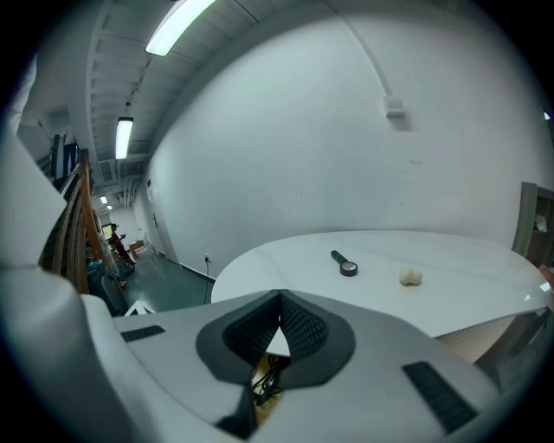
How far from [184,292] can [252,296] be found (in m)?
2.053

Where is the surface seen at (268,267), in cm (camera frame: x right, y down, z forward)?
(-3.6, 15.3, 43.0)

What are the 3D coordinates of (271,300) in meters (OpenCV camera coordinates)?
(-0.006, 0.061, 0.094)

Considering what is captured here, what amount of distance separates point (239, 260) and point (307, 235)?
35.6cm

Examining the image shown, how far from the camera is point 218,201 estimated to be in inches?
41.07

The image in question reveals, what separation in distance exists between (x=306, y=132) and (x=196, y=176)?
42.83 inches

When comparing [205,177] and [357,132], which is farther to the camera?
[205,177]

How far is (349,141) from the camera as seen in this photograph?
20.56 inches

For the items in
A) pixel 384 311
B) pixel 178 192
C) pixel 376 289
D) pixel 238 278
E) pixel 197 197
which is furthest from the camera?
pixel 178 192

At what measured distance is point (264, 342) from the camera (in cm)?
7.9

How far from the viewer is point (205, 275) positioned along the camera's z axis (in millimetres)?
1586

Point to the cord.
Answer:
[270, 374]

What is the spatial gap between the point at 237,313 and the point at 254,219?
0.850 m

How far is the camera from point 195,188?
46.51 inches

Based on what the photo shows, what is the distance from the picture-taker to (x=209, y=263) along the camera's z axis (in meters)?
1.425

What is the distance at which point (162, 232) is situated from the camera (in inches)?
86.70

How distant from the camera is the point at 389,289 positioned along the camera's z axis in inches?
8.95

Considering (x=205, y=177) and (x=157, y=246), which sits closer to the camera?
(x=205, y=177)
